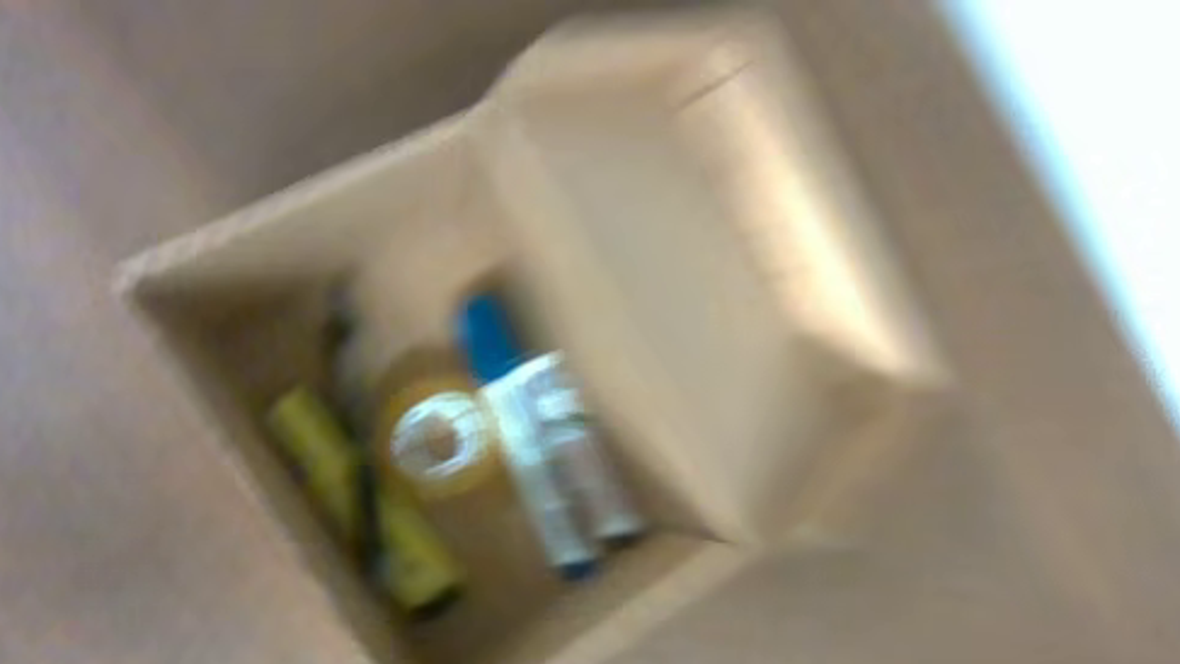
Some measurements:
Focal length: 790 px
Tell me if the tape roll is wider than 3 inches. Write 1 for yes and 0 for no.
0
